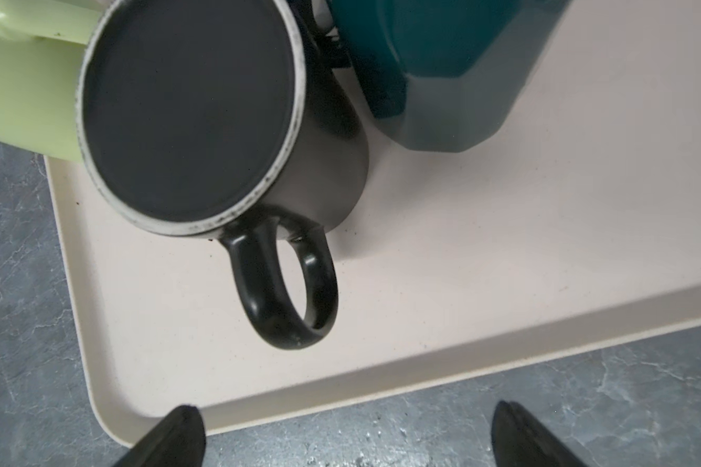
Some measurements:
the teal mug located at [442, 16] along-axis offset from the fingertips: 0.035 m
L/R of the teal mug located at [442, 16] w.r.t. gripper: right
